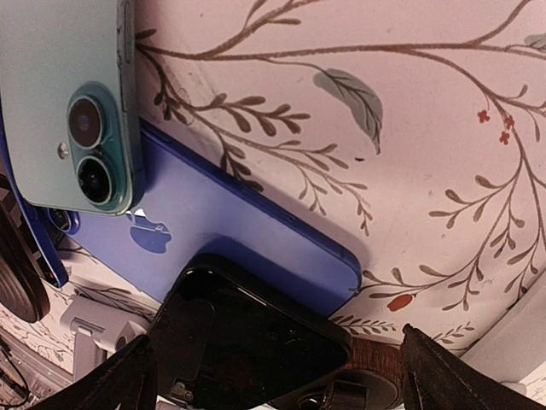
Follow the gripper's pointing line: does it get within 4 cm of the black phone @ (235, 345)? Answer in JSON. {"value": true}
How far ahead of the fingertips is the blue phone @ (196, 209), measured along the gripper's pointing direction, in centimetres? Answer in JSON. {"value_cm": 1.9}
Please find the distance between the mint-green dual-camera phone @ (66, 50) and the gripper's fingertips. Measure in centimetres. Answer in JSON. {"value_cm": 12.1}
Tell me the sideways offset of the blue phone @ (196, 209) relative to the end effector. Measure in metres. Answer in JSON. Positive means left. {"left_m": 0.026}
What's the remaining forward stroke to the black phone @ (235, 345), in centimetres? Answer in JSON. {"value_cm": 1.6}
